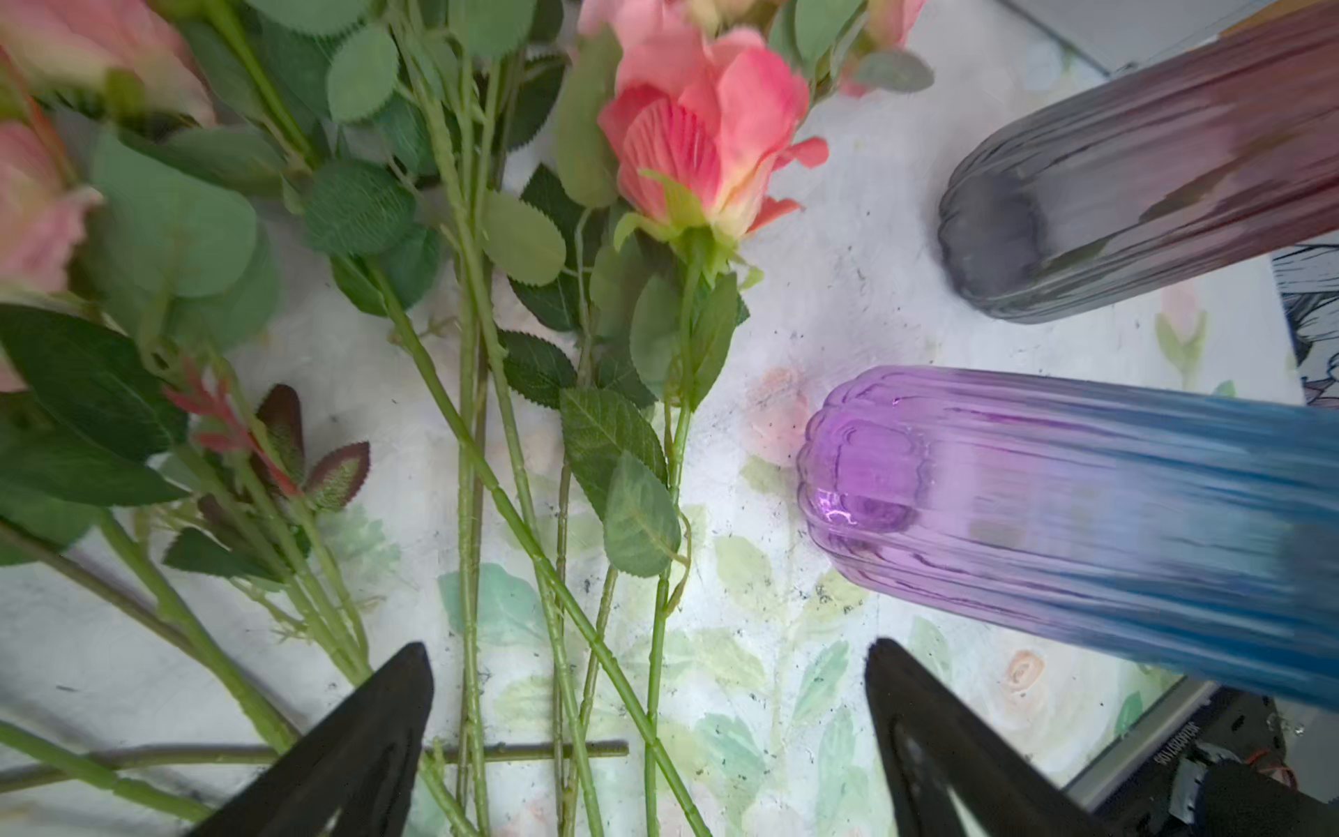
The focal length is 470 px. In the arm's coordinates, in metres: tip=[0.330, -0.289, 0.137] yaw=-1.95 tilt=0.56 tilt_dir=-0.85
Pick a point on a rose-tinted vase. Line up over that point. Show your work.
Rose-tinted vase: at (1174, 172)
Going straight down, the gripper lands at: (582, 529)
Gap right in the picture ~ 0.227 m
Gap up in the picture ~ 0.140 m
Picture right, in the arm's axes = (cos(yaw), sin(yaw)) = (cos(-1.95), sin(-1.95)) = (-0.370, -0.929)
Picture up, in the arm's axes = (-sin(yaw), cos(yaw)) = (0.929, -0.370)
Move = gap right * picture right + gap up * picture up = 0.227 * (-0.370, -0.929) + 0.140 * (0.929, -0.370) = (0.046, -0.263) m
Target = tip + move = (0.330, -0.289) + (0.046, -0.263) = (0.376, -0.552) m
Distance to move = sqrt(0.046**2 + (-0.263)**2) = 0.267 m
Lined up before the move (within 0.02 m)? 0.267 >= 0.02, so no
